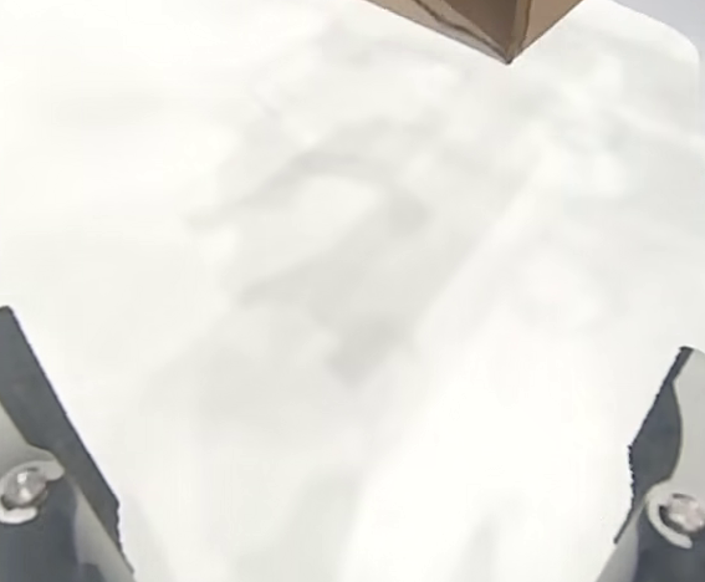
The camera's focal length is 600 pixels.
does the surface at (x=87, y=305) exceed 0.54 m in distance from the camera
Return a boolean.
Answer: false
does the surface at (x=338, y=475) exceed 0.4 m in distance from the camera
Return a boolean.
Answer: false
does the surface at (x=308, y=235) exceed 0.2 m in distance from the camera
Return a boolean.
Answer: true
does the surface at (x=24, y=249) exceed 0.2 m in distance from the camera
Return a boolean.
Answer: true
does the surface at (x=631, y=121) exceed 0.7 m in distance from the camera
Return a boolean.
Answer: false
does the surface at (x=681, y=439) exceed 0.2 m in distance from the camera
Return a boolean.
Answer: false
